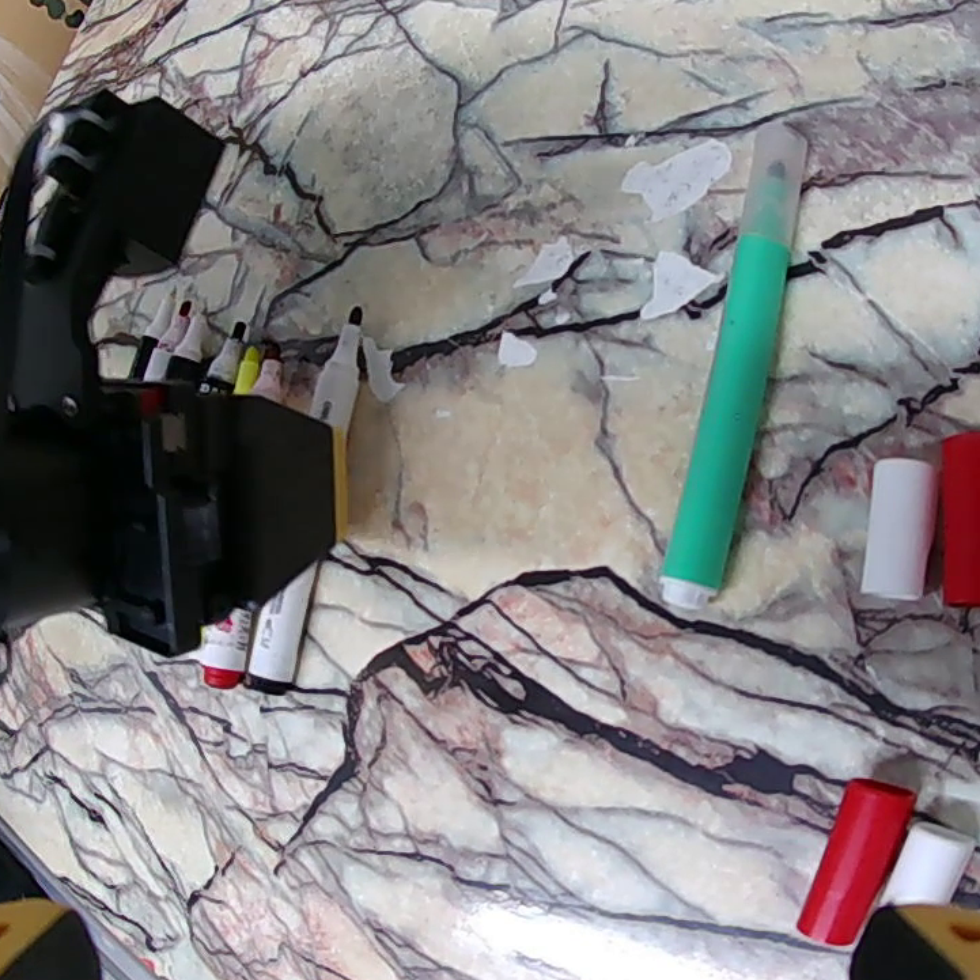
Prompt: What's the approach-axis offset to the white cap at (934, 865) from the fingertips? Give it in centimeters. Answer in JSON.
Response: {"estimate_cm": 4.8}

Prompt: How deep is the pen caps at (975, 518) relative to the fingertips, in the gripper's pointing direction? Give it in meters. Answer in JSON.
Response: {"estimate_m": 0.094}

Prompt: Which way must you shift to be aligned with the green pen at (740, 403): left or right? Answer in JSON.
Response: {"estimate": "right"}

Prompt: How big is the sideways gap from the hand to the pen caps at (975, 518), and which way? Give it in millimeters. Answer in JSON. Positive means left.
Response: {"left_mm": -104}

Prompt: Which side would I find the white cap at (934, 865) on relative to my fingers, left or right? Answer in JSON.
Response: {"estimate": "right"}

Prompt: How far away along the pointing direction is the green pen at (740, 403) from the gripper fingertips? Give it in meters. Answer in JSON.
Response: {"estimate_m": 0.147}

